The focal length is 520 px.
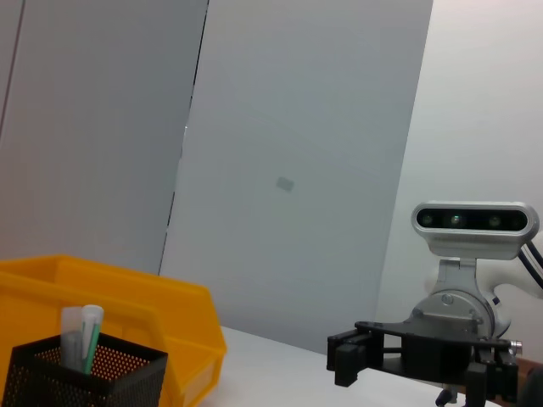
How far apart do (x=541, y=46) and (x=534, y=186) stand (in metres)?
0.695

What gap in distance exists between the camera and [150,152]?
854mm

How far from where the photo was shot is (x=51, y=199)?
64.6 centimetres

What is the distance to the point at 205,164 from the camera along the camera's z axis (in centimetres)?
95.3

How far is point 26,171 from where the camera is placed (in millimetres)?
599

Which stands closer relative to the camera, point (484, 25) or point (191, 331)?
point (191, 331)

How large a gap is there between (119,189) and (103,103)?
0.135 metres

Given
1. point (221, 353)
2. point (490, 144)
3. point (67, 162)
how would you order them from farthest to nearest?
point (490, 144) → point (67, 162) → point (221, 353)

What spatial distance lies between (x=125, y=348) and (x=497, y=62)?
2640mm

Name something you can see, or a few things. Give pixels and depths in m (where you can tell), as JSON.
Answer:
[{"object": "yellow bin", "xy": [128, 300]}, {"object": "pen holder", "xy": [81, 376], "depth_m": 0.302}]

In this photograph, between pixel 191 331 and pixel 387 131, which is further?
pixel 387 131

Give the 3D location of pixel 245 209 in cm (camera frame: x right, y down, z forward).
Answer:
(-3.7, 0.7, 94.9)

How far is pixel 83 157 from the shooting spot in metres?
0.690

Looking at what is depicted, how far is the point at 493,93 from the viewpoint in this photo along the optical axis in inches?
100.40

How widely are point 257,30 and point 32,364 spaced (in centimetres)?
75.8

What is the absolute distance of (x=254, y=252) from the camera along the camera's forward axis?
3.111 feet

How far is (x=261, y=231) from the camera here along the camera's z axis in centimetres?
94.7

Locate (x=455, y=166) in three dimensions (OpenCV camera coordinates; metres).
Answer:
(0.926, -0.193, 2.548)
